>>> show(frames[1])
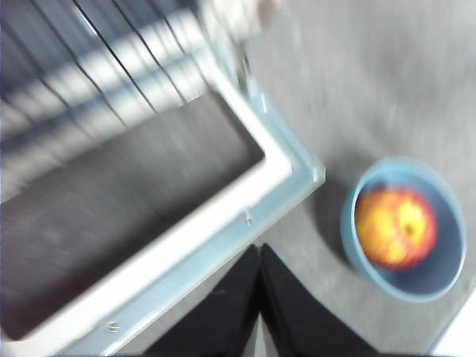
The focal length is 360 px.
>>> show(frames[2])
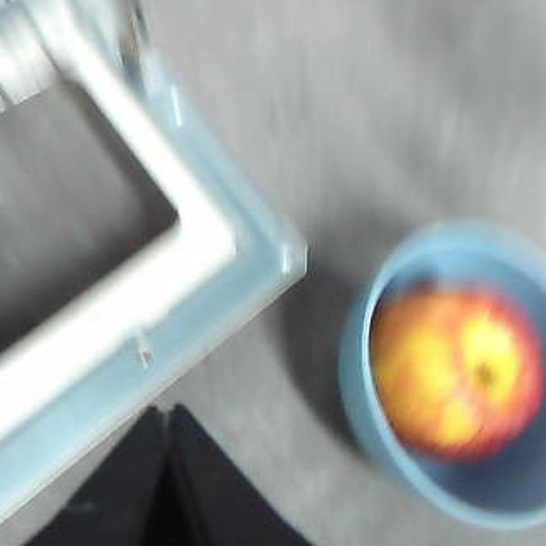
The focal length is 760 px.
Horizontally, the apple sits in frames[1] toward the right.
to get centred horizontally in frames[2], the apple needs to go left.
